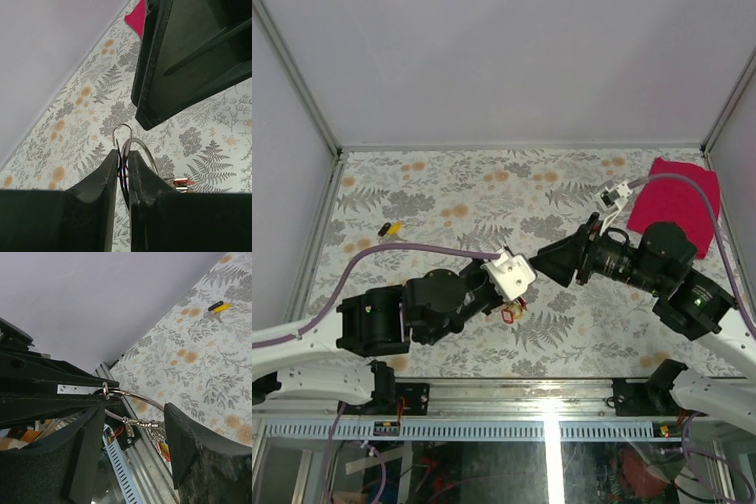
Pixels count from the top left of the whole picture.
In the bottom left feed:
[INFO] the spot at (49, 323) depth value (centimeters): 71.1
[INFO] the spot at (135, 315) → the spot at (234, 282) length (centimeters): 35.4
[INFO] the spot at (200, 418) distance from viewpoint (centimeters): 47.7
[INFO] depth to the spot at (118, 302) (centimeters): 75.1
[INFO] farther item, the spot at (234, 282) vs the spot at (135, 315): spot at (135, 315)
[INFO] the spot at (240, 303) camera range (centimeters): 56.9
